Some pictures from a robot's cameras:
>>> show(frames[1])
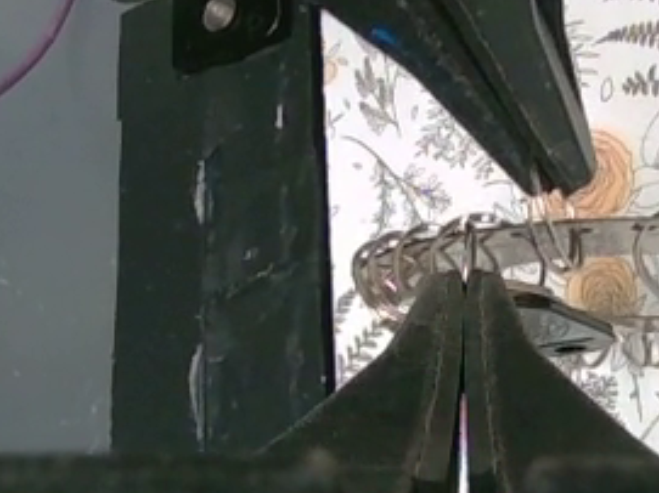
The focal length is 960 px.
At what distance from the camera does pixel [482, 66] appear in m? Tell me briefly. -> Looks like 0.143 m.
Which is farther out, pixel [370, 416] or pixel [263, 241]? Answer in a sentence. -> I'd go with pixel [263, 241].
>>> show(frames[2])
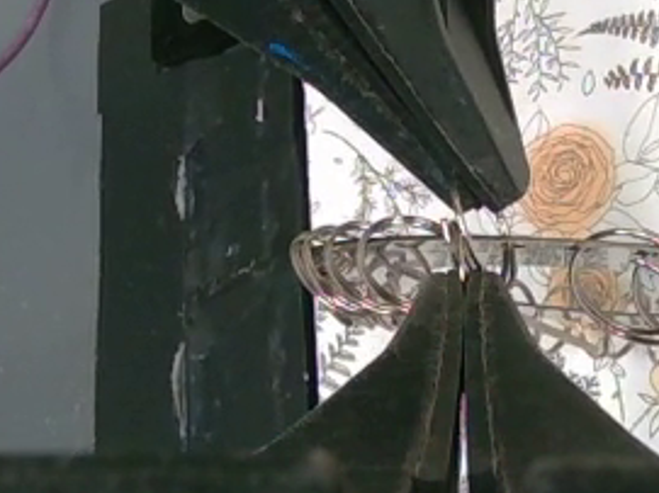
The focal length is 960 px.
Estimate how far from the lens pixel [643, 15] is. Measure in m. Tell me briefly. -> Roughly 0.324 m.
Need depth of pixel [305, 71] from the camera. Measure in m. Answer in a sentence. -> Its depth is about 0.137 m.
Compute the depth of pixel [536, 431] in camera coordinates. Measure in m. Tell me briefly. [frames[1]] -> 0.084 m.
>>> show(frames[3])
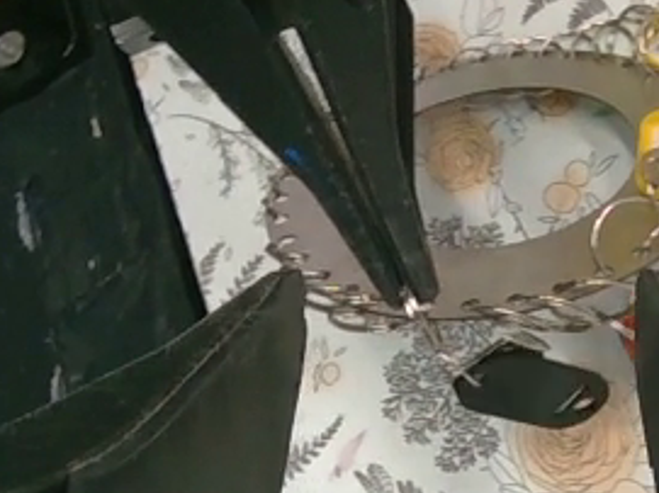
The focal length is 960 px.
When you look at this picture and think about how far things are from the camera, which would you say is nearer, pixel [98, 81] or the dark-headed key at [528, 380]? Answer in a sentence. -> The dark-headed key at [528, 380] is closest.
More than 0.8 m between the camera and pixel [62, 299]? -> Nope.
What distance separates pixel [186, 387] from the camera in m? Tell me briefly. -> Somewhere near 0.100 m.
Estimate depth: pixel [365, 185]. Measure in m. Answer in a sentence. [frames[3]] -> It's about 0.207 m away.
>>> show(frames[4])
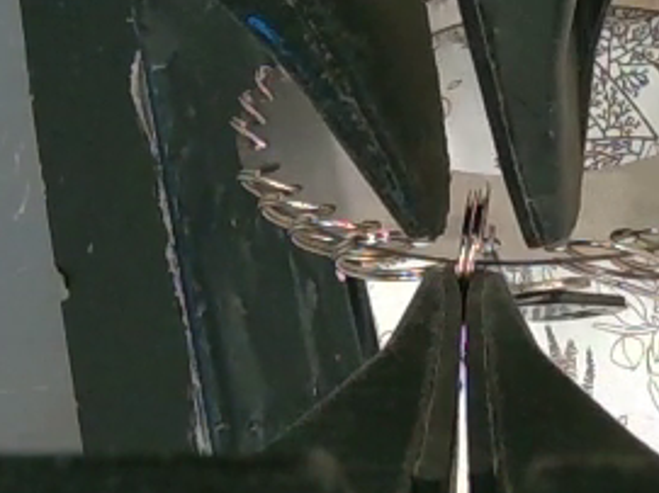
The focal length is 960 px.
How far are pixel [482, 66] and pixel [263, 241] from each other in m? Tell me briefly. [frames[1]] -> Around 0.291 m, point to point.
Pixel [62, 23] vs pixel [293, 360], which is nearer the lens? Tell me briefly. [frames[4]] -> Going with pixel [293, 360].
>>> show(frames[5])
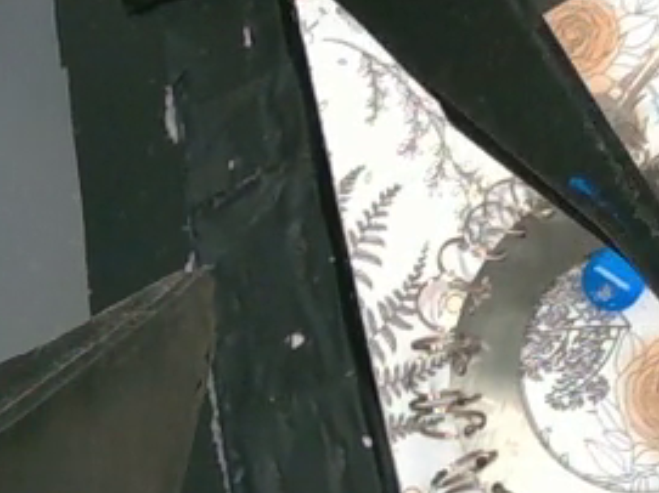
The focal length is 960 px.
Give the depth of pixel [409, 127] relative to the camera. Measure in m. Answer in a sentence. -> Pixel [409, 127] sits about 0.395 m away.
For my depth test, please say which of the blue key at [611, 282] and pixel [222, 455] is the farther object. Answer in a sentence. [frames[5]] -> I think pixel [222, 455].
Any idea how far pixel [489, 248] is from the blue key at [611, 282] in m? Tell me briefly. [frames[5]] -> Straight line: 0.050 m.
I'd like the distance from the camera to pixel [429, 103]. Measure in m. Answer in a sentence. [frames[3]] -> I'd estimate 0.339 m.
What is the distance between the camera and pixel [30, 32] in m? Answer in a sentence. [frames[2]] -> Pixel [30, 32] sits about 0.547 m away.
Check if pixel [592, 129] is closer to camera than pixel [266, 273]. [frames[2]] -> Yep.
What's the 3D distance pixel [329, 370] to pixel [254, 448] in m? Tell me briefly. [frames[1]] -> Just about 0.047 m.
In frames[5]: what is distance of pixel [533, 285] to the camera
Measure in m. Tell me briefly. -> Around 0.352 m.
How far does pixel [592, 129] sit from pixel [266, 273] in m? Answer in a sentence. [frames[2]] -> It's about 0.153 m.
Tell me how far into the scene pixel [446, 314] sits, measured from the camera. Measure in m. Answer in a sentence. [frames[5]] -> It's 0.366 m away.
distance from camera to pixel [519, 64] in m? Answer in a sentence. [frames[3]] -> I'd estimate 0.320 m.
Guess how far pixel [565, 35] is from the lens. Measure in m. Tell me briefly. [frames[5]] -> Approximately 0.372 m.
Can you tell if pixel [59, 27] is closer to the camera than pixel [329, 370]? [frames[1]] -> Nope.
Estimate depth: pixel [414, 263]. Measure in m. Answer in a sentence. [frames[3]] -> That's 0.216 m.
